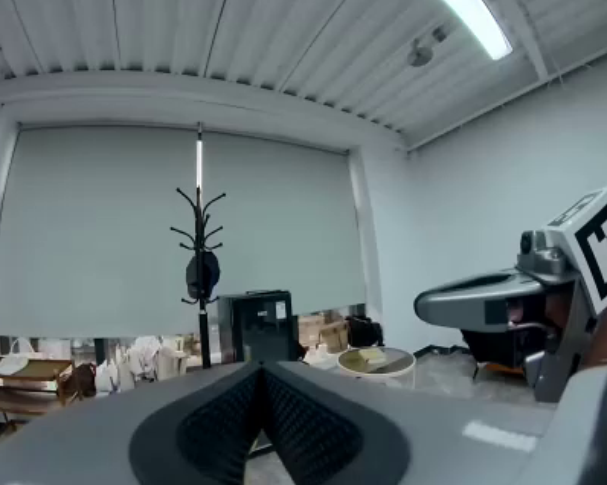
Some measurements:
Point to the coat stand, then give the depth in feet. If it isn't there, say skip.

<200, 263>, 4.1 feet

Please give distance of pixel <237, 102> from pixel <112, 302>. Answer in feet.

approx. 6.5 feet

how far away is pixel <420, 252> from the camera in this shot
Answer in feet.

approx. 9.7 feet

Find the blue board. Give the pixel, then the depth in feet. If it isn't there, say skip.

skip

